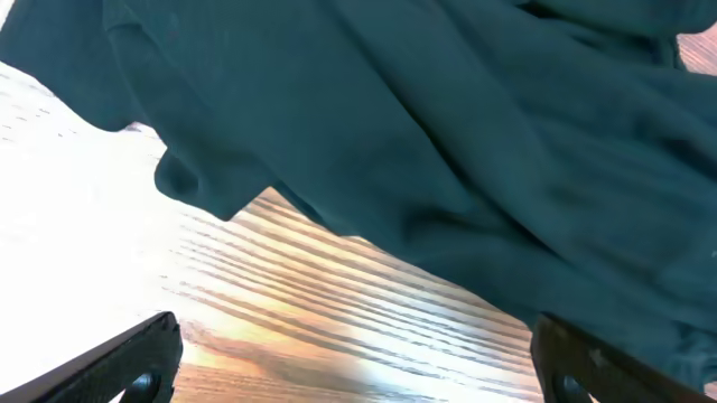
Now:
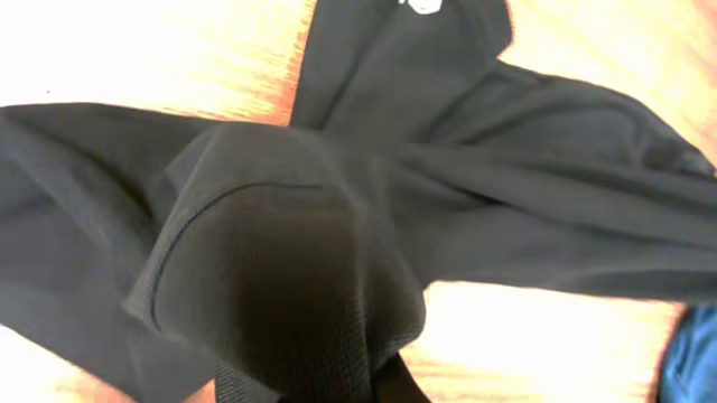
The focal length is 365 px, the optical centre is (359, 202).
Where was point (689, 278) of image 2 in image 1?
out of view
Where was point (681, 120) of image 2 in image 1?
out of view
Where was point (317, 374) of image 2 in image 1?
on the gripper
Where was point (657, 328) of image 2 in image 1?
out of view
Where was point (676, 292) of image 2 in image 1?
out of view
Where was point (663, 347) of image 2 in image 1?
out of view
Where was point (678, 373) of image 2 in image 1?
out of view
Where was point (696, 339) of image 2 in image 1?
out of view
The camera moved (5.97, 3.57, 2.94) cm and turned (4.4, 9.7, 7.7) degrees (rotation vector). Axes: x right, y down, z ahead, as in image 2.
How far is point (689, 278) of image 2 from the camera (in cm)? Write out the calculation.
Match in image 1: out of view, so can't triangulate
Depth: about 37.8 cm
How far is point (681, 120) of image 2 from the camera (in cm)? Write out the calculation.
Match in image 1: out of view, so can't triangulate
Depth: about 37.5 cm
